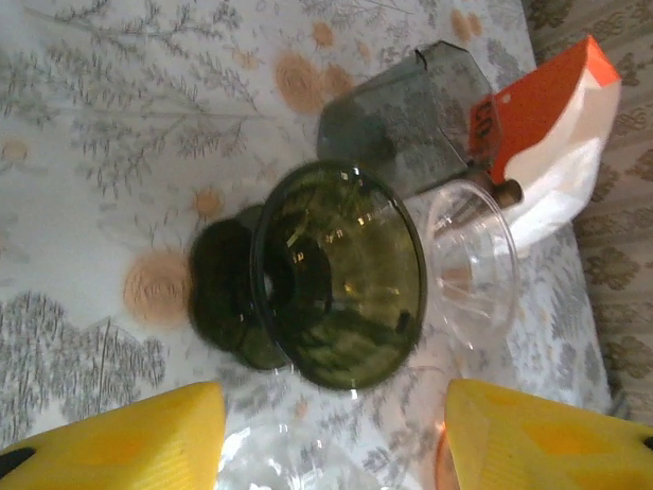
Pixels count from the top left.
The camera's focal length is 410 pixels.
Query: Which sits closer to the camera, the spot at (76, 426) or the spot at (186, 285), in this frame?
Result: The spot at (76, 426), by the look of it.
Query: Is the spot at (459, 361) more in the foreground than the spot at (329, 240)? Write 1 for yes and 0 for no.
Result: 0
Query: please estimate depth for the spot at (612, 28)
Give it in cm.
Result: The spot at (612, 28) sits about 59.2 cm away.
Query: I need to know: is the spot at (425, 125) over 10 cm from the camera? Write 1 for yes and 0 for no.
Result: 1
